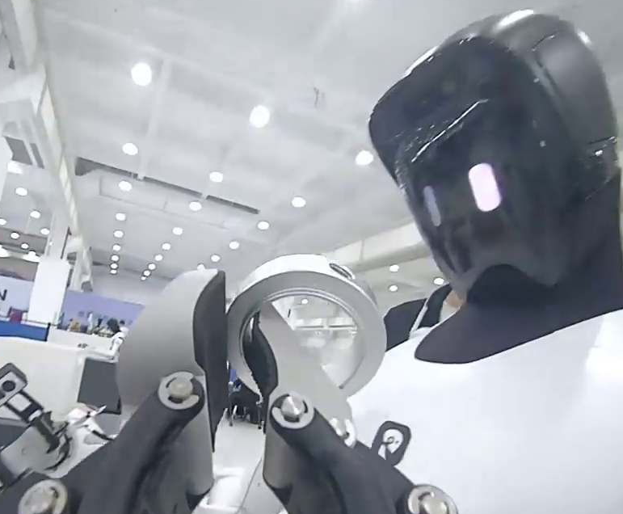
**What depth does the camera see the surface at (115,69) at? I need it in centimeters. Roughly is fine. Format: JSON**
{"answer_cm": 501}

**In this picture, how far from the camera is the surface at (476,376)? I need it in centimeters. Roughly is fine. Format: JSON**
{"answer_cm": 29}

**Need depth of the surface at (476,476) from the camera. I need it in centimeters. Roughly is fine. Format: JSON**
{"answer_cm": 23}

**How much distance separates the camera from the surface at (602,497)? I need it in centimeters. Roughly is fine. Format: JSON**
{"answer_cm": 20}

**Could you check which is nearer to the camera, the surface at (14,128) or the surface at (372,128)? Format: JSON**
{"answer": "surface at (372,128)"}

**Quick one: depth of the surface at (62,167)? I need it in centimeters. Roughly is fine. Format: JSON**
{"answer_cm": 630}

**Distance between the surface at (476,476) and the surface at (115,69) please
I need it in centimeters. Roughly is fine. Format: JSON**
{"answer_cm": 609}

